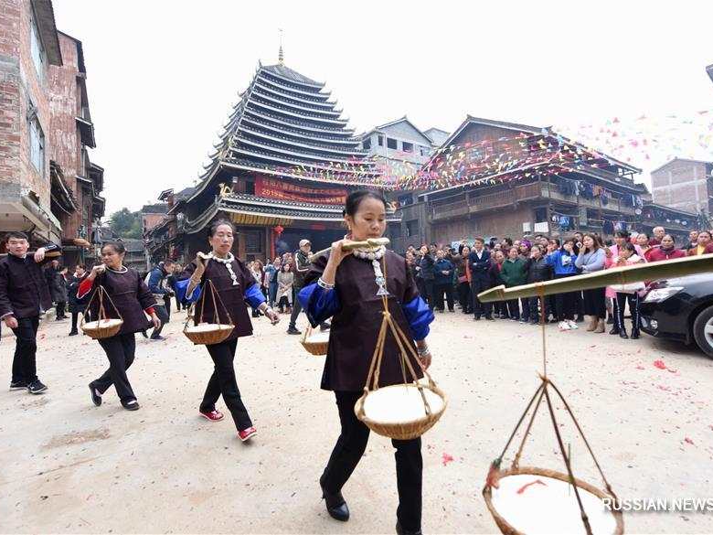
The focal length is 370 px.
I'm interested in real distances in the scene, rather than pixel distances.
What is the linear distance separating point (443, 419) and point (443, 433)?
247 mm

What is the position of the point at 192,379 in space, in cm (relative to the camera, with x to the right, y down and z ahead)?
(-209, 142, 477)

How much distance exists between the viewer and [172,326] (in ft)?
31.7

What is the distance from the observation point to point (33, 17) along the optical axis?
1035 centimetres

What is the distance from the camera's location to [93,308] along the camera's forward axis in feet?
13.1

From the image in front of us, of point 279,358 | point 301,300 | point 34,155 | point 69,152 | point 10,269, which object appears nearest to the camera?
point 301,300

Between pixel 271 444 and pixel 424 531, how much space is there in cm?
144

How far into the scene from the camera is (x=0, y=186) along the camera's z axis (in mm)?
7857

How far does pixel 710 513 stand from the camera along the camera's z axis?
1.99 metres

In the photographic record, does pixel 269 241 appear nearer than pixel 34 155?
No

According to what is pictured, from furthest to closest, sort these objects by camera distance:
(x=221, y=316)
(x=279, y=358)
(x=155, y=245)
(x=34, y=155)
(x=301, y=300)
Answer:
1. (x=155, y=245)
2. (x=34, y=155)
3. (x=279, y=358)
4. (x=221, y=316)
5. (x=301, y=300)

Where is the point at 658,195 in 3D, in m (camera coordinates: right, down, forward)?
(29.80, -7.14, 36.52)

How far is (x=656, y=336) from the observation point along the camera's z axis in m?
4.87

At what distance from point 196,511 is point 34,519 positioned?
3.04ft

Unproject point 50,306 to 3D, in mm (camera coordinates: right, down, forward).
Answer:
(-3872, 495, 4757)

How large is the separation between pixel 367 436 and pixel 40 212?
11.6 metres

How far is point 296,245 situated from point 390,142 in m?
14.3

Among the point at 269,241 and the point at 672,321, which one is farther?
the point at 269,241

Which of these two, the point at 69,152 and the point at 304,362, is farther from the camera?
the point at 69,152

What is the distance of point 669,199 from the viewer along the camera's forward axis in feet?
117

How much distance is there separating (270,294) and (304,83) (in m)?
22.4

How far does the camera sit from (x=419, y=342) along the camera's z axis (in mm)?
2138

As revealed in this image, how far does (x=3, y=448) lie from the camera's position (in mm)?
3081
